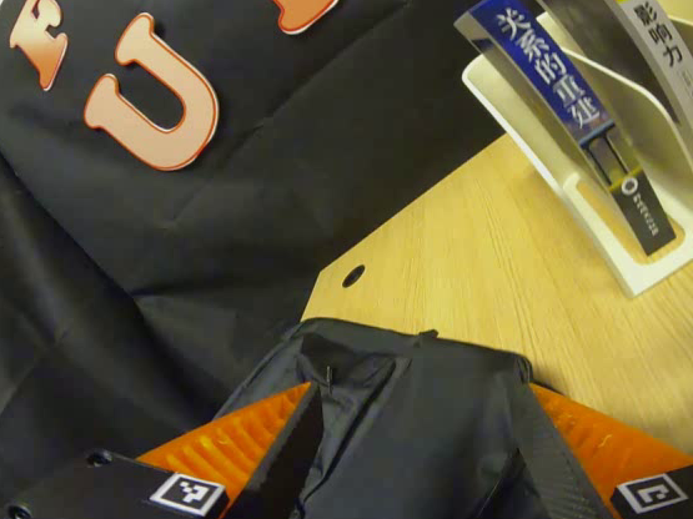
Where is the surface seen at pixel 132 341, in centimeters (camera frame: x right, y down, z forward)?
(-55.3, 24.1, 90.5)

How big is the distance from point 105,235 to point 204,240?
291 mm

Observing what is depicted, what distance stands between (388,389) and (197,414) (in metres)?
0.787

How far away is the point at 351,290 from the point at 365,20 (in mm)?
523

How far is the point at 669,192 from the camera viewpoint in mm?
265

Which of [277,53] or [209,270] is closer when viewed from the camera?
[277,53]

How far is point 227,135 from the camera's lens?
70.1 cm

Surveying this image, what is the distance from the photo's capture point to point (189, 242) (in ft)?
2.845

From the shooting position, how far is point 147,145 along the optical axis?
722 millimetres

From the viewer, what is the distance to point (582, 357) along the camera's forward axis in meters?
0.259

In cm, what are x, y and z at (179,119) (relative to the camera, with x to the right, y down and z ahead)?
(-33.4, -29.7, 68.4)

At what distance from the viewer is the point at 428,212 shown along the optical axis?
27.22 inches

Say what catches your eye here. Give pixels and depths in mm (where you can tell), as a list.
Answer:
- bag (413, 459)
- grey book (664, 60): 173 mm
- blue book (571, 110): 213 mm

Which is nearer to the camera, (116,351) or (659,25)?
(659,25)

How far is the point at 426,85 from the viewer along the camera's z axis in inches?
24.18

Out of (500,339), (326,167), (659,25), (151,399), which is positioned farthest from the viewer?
(151,399)

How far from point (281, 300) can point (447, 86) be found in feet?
2.144

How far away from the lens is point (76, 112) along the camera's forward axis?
69.0 cm
